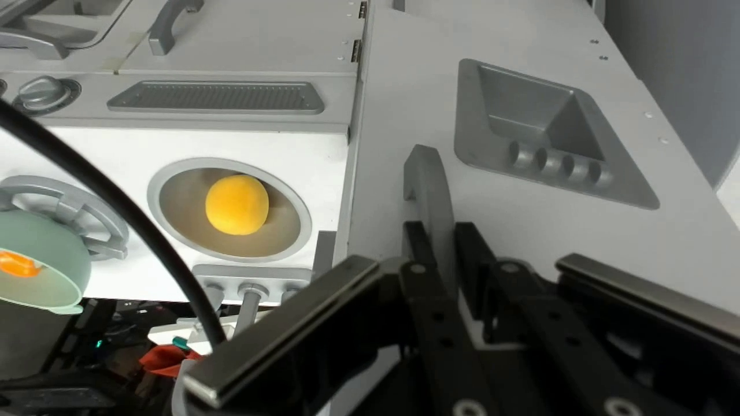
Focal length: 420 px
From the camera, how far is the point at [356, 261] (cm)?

~12.7 cm

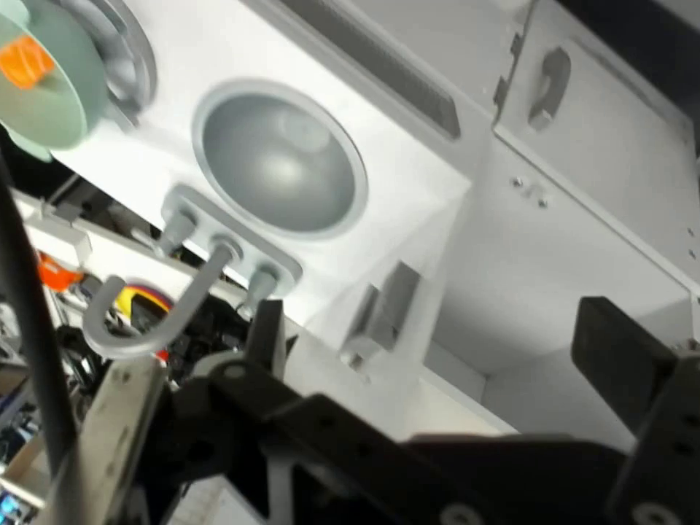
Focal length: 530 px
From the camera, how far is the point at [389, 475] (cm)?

~7.6 cm

